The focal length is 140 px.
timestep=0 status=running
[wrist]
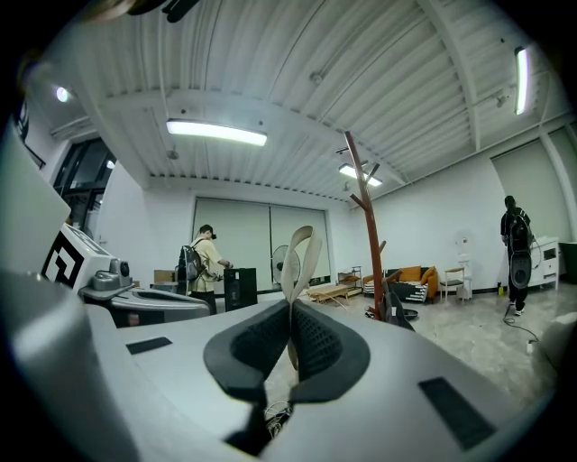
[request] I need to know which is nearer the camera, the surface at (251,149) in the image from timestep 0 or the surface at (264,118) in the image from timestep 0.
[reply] surface at (264,118) in the image from timestep 0
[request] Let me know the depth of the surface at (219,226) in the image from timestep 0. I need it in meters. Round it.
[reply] 3.4
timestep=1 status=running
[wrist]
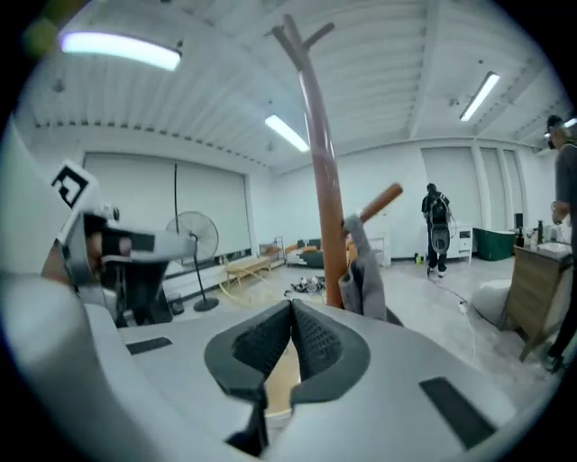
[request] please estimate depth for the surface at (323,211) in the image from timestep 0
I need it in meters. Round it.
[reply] 5.0
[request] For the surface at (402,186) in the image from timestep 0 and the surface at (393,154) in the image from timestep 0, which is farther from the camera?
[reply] surface at (402,186) in the image from timestep 0
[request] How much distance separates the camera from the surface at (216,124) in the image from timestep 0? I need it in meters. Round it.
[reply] 1.4
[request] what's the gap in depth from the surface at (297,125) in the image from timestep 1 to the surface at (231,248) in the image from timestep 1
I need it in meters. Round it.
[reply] 1.2
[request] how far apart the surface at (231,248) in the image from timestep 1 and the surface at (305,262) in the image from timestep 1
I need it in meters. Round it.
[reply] 2.2
